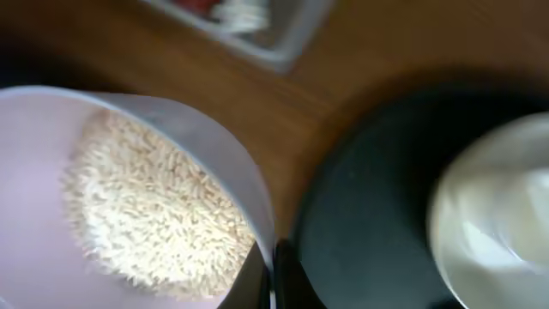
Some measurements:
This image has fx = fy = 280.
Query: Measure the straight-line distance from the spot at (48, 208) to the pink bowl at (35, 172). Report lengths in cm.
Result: 1.8 centimetres
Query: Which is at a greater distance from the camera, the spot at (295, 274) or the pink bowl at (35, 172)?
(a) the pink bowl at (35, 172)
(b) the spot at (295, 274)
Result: a
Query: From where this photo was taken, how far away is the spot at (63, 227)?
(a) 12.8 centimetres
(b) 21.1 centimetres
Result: a
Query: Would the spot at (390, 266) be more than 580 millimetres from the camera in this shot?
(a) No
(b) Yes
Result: a
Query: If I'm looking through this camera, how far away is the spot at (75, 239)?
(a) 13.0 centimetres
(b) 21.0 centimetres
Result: a
